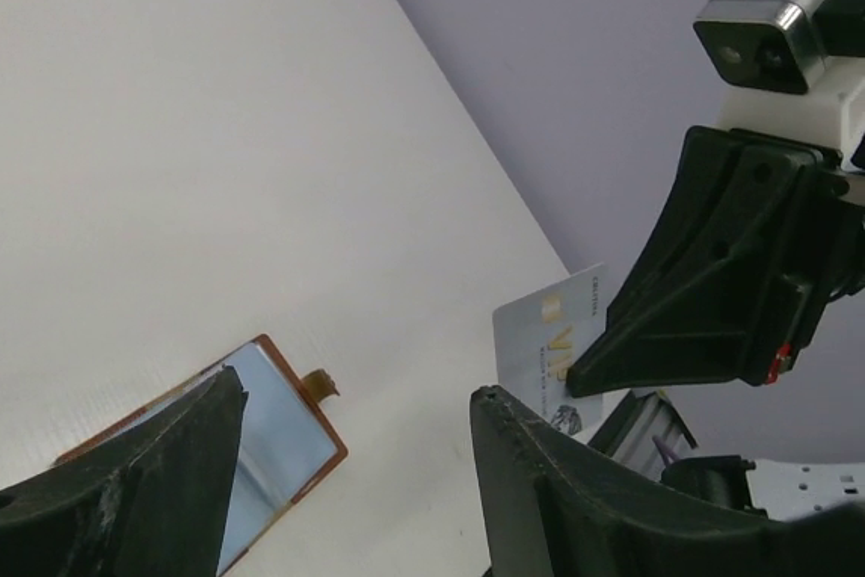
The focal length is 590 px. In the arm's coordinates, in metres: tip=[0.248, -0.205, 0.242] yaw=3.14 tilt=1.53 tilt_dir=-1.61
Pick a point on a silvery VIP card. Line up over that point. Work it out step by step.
Silvery VIP card: at (544, 331)
Where the gripper would land: (95, 575)
Offset right in the picture ≈ 0.090 m
Offset up in the picture ≈ 0.064 m
Picture right, in the arm's axes = (cos(yaw), sin(yaw)) = (cos(3.14), sin(3.14)) = (-1.000, 0.002)
Picture up, in the arm's axes = (-sin(yaw), cos(yaw)) = (-0.002, -1.000)
Move = offset right × picture right + offset up × picture up = 0.090 × (-1.000, 0.002) + 0.064 × (-0.002, -1.000) = (-0.090, -0.064) m
Goal = tip + move = (0.248, -0.205) + (-0.090, -0.064) = (0.158, -0.269) m
Length of the move = √((-0.090)² + (-0.064)²) = 0.110 m
Lined up before the move (within 0.02 m)? 0.110 ≥ 0.02, so no
